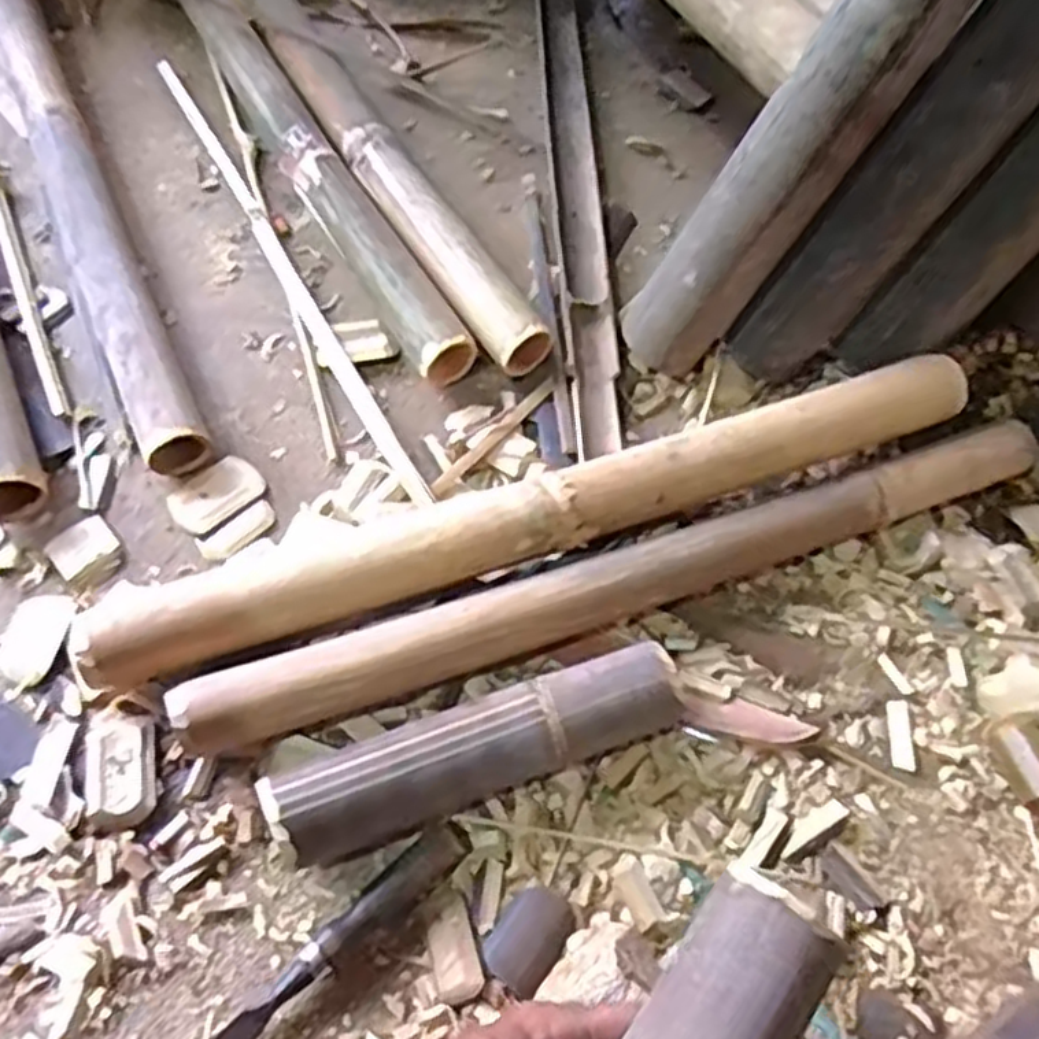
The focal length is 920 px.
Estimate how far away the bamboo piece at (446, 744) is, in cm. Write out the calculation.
Edge pixels: (271, 831), (675, 677)
True size ~ 27.3 cm
Apparent size = sqrt((675 - 271)**2 + (831 - 677)**2) = 432 px
Distance from the camera = focal length * true size / apparent size = 920 * 27.3 / 432 = 58.1 cm
